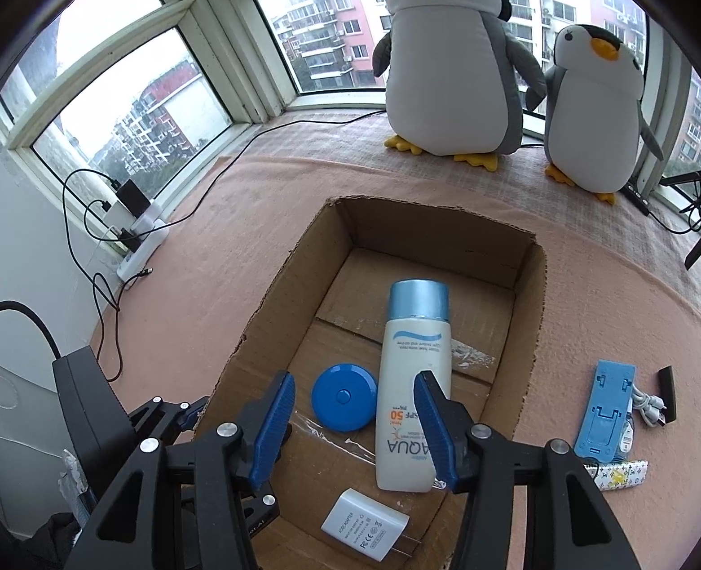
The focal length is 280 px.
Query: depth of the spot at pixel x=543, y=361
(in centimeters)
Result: It's about 16.9 centimeters away.
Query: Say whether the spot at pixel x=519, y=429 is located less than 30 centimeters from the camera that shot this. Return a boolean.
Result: True
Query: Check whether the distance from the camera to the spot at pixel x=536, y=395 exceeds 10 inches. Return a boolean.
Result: False
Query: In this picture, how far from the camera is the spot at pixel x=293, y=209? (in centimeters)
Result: About 32.3 centimeters from the camera.
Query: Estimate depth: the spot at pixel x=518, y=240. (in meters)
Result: Somewhere near 0.162 meters.
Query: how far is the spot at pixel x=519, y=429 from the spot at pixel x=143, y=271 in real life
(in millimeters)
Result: Looks like 520 millimeters.
